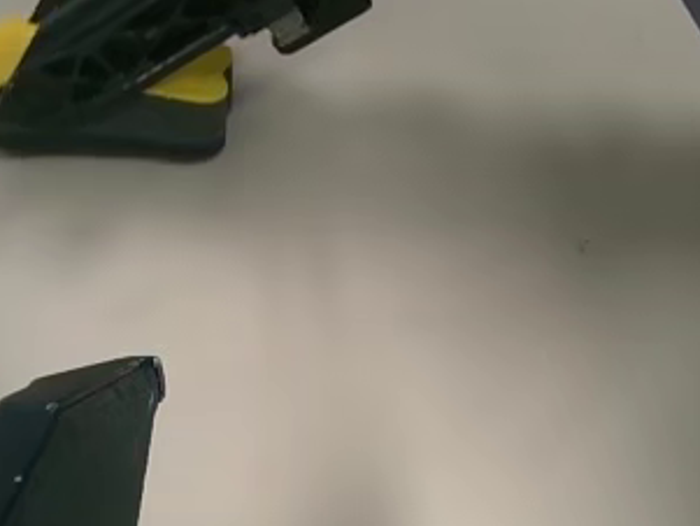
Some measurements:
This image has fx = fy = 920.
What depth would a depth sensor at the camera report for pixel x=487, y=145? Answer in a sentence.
Pixel x=487, y=145 has a depth from the camera of 25.9cm.
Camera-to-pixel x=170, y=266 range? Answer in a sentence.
Pixel x=170, y=266 sits 22.5cm from the camera.
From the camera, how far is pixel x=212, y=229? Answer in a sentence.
The distance between the lens and pixel x=212, y=229 is 23.3cm.
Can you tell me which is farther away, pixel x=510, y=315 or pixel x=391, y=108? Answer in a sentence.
Comparing pixel x=510, y=315 with pixel x=391, y=108, the object at greater depth is pixel x=391, y=108.
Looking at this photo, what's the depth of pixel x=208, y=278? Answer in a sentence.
Relative to the camera, pixel x=208, y=278 sits at a depth of 22.2cm.
